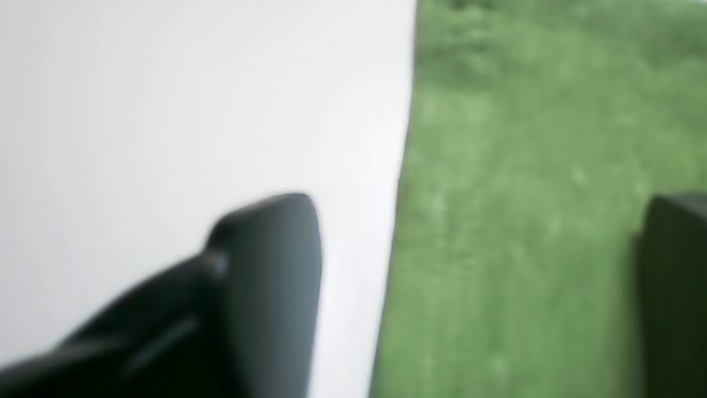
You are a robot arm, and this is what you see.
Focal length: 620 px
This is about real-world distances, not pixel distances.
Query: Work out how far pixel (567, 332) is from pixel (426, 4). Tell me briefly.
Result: That's roughly 74 millimeters.
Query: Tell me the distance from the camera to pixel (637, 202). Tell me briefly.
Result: Approximately 114 millimeters.
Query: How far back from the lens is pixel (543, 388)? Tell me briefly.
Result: Depth: 94 millimeters.
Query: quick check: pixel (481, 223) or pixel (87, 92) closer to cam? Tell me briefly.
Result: It's pixel (481, 223).
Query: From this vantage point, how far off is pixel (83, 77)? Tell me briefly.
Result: The depth is 143 millimeters.
